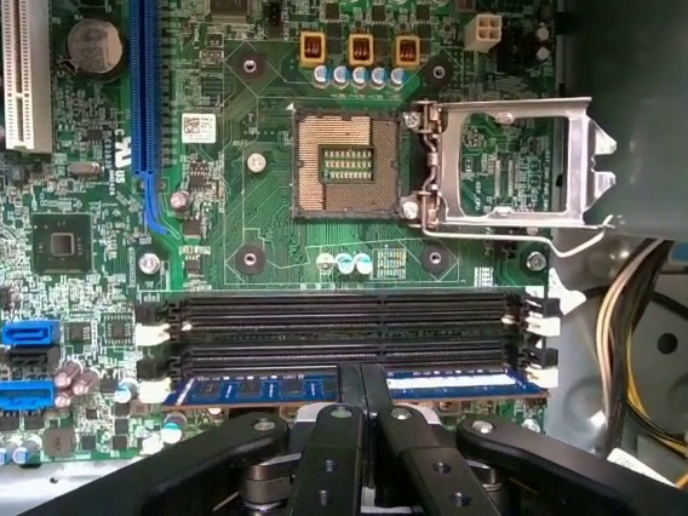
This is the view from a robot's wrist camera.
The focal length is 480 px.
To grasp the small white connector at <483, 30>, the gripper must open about 13 millimetres.
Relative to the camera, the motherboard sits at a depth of 183 millimetres.
